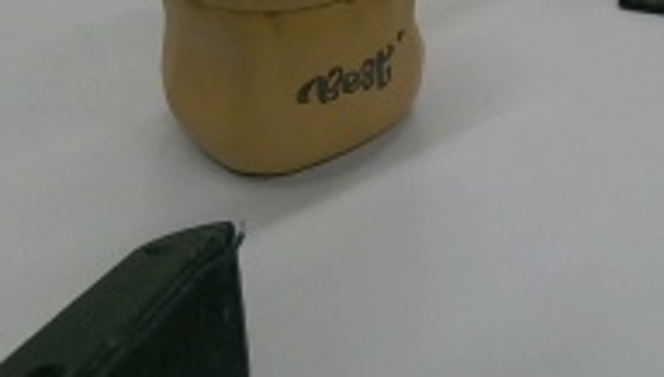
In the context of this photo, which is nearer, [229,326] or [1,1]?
[229,326]

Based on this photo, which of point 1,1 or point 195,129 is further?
point 1,1

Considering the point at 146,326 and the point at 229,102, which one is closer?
the point at 146,326

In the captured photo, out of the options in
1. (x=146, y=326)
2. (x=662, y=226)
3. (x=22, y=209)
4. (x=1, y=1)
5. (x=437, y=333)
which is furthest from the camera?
(x=1, y=1)

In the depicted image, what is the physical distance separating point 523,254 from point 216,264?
14.7 centimetres

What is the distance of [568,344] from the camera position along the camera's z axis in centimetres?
19.6

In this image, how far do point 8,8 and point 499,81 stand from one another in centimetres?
19.9

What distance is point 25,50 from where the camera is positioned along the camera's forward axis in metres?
0.309

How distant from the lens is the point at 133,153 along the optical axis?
0.264 metres

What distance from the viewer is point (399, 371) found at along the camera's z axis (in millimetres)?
195

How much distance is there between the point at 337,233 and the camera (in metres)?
0.231

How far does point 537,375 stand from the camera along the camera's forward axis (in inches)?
7.47

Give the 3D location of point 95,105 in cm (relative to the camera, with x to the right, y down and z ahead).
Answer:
(-8.0, -2.9, 28.3)

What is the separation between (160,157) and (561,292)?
0.451ft

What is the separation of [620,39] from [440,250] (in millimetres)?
140

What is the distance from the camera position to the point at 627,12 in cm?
31.3

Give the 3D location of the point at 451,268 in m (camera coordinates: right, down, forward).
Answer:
(0.036, 0.023, 0.218)

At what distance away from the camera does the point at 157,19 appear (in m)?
0.321

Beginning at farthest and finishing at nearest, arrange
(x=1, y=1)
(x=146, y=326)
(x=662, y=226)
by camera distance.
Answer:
(x=1, y=1), (x=662, y=226), (x=146, y=326)

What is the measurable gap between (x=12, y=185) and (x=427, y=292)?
136 mm

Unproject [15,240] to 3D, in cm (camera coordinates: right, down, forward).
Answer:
(-9.0, 1.6, 23.9)

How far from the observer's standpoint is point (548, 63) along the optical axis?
0.948 ft
